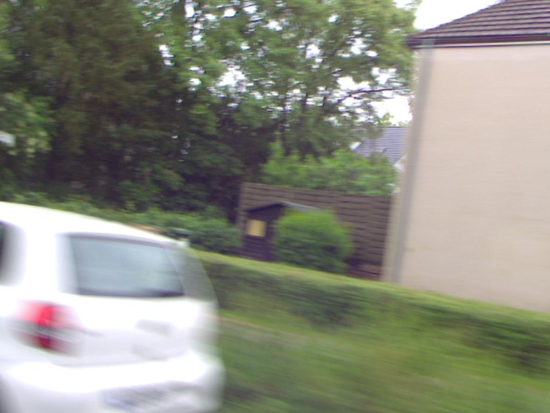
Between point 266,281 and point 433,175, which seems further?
point 433,175

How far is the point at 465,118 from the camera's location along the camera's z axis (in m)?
14.3

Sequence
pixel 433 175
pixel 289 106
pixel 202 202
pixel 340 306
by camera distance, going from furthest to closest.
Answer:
pixel 289 106 > pixel 202 202 > pixel 433 175 > pixel 340 306

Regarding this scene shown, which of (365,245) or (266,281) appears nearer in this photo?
(266,281)

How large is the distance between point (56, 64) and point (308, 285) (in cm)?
1234

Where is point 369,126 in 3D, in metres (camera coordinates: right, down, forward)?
(4.26, -3.45, 28.51)

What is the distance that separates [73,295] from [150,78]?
18.6 metres

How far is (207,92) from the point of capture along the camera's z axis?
67.3ft

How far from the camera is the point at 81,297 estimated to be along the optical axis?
3.55 meters

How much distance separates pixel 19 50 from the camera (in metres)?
19.5

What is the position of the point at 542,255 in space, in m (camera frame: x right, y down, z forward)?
(5.63, 0.99, 13.01)

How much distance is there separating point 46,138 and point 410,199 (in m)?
10.5

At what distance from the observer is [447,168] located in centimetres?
1444

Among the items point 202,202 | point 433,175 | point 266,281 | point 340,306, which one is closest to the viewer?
point 340,306

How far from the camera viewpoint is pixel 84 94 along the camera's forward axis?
1911 cm

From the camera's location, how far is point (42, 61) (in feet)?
60.6

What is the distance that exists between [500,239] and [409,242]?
6.98 ft

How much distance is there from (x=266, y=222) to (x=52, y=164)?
304 inches

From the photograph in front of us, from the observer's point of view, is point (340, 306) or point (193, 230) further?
point (193, 230)

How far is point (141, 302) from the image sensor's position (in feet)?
12.3

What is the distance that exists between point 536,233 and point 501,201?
101cm

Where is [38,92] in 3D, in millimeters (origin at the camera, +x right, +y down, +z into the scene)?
(-6895, -3186, 18989)

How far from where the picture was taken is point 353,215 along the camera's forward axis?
18.4 metres
